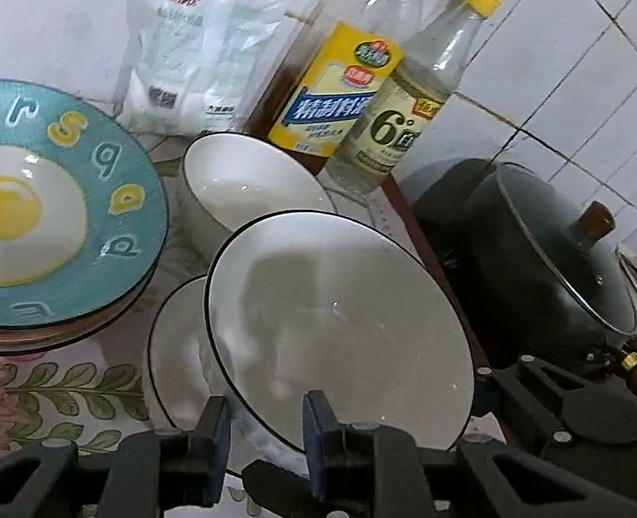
Query: What's the z-distance of the spot at pixel (116, 99) from the camera? Reply in plain English.
Result: Maybe 0.415 meters.
Query: What's nearer the camera in this picture, the spot at pixel (377, 212) or the spot at pixel (515, 137)? Reply in plain English.
Result: The spot at pixel (377, 212) is nearer.
Query: How far does the spot at pixel (342, 61) lie from the point of view of this shot? Reply in plain English.
Result: The spot at pixel (342, 61) sits about 0.397 meters away.
Query: How far is the spot at pixel (75, 293) from me, looking through this camera? Reply in plain English.
Result: 0.243 meters, roughly.
Query: Depth of the spot at pixel (325, 464) from the viewer? Reply in plain English.
Result: 0.103 meters, roughly.
Query: What's the depth of the spot at pixel (446, 57) in this frame? Reply in plain English.
Result: 0.447 meters or so.
Query: what is distance between the spot at pixel (515, 137) and the spot at pixel (377, 212)
Reply in plain English.
Result: Around 0.258 meters.
Query: For the log: distance between the spot at pixel (446, 57) and the spot at pixel (116, 99)? Reply in plain English.
Result: ~0.302 meters
